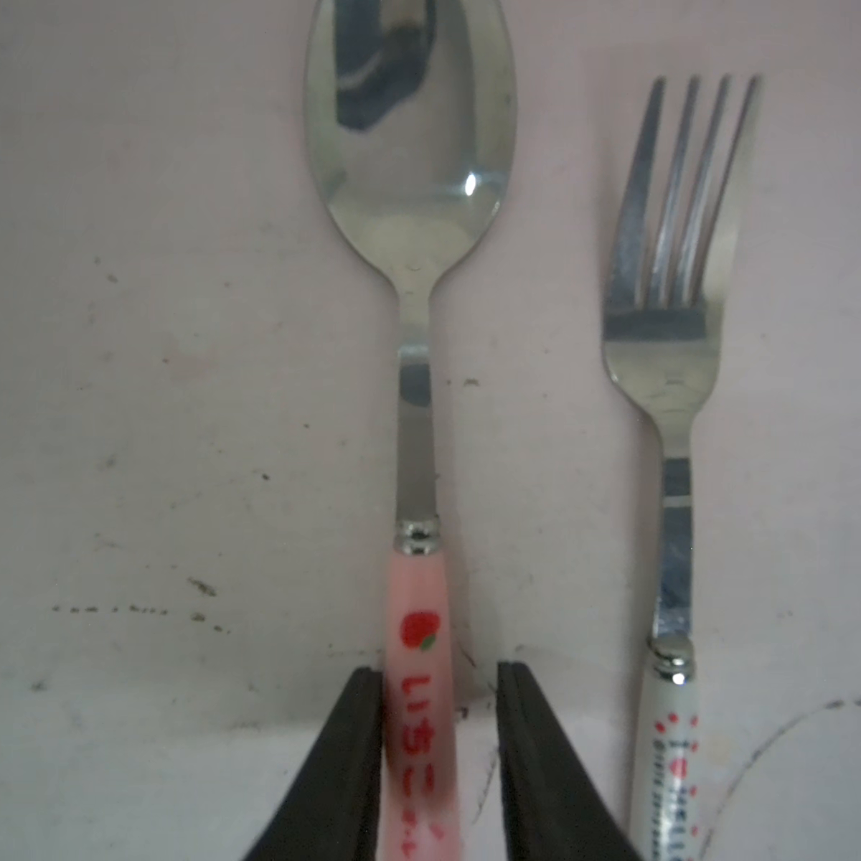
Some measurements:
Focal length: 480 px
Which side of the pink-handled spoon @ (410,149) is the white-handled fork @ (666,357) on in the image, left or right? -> right
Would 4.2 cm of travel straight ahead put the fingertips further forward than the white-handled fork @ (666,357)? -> Yep
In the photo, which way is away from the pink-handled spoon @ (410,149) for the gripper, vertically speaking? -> down
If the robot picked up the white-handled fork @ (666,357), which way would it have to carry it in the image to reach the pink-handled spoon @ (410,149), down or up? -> up
